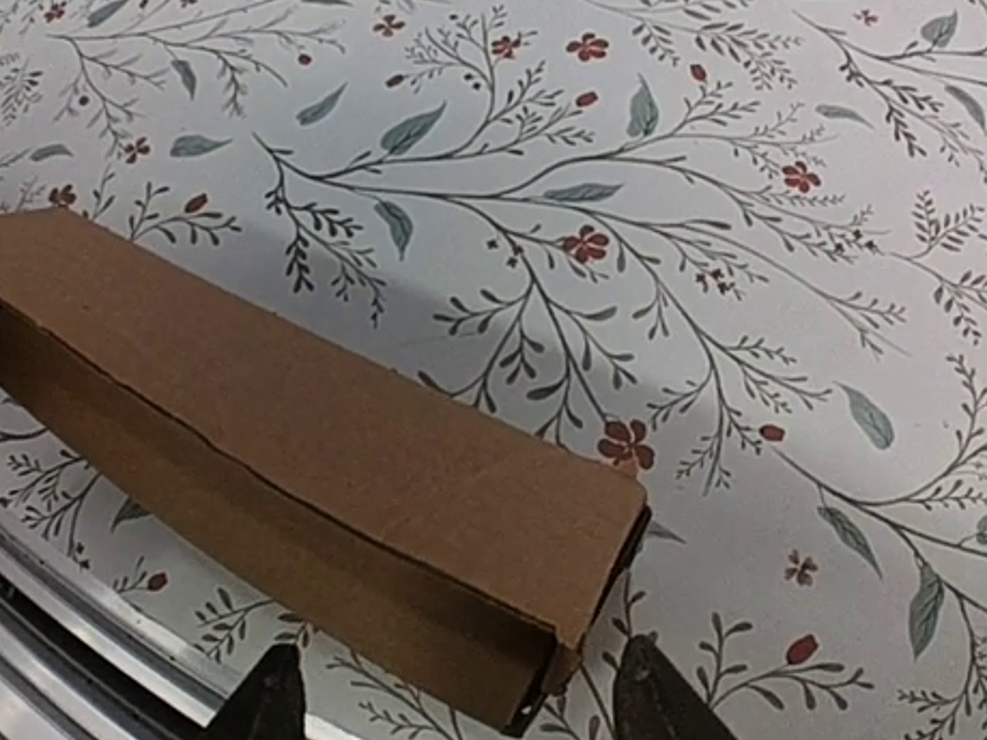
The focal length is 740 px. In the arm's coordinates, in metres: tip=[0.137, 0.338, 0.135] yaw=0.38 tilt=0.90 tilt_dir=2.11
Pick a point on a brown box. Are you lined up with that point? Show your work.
Brown box: pixel (441, 538)
Spot straight below the gripper: (537, 646)
Error right in the image ≈ -0.005 m
Error up in the image ≈ 0.022 m
Image right, in the arm's axes = (cos(yaw), sin(yaw)) = (cos(0.38), sin(0.38)) = (0.929, 0.371)
Image up, in the arm's axes = (-sin(yaw), cos(yaw)) = (-0.371, 0.929)
Move = error right × image right + error up × image up = -0.005 × (0.929, 0.371) + 0.022 × (-0.371, 0.929) = (-0.013, 0.019) m
Goal = tip + move = (0.137, 0.338) + (-0.013, 0.019) = (0.124, 0.357) m
Length of the move = √((-0.013)² + 0.019²) = 0.023 m
Lined up (within 0.02 m)? 0.023 ≥ 0.02, so no
